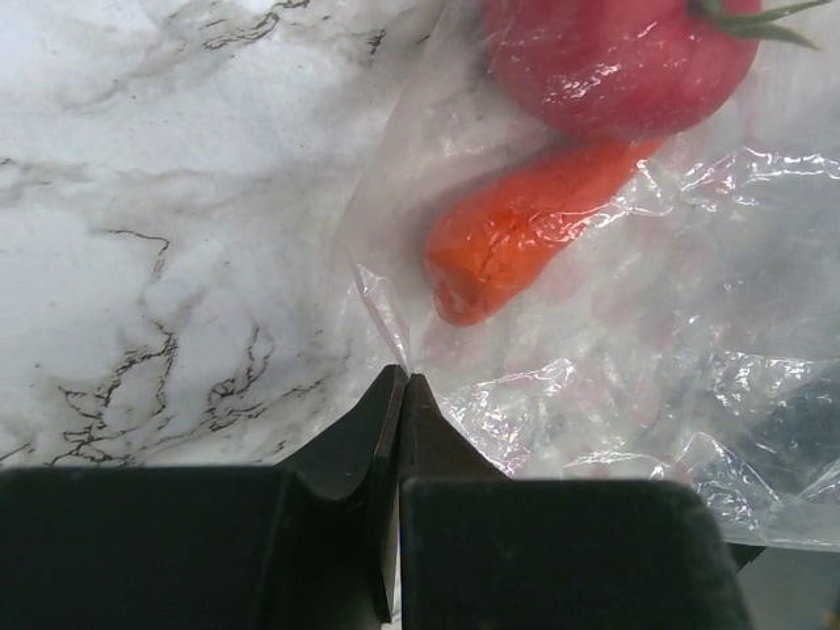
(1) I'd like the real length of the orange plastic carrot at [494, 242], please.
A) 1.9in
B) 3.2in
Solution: B
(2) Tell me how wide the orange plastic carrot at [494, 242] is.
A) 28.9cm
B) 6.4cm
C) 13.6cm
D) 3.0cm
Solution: D
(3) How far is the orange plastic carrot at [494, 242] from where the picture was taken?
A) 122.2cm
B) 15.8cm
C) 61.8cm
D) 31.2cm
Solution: B
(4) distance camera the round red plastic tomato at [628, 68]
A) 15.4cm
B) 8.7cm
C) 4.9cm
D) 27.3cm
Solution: A
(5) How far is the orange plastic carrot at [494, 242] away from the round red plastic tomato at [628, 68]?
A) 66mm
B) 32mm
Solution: A
